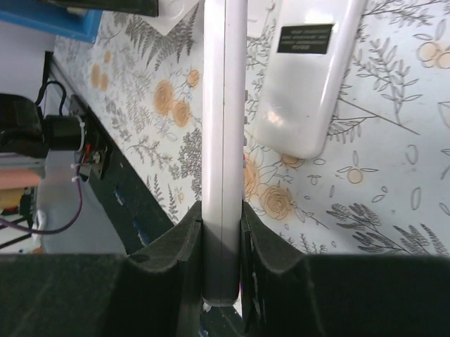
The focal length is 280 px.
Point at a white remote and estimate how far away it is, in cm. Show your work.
Position in the image: (226, 15)
Opposite edges: (203, 152), (243, 153)
Span in the image = √((243 - 203)² + (153 - 152)²) = 40 px
Actual span ≈ 1.5 cm
Distance from the camera = focal length × actual span / span in the image = 280 × 1.5 / 40 = 10.5 cm
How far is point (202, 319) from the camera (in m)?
0.296
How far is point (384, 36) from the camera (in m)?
0.158
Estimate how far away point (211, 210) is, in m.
0.109
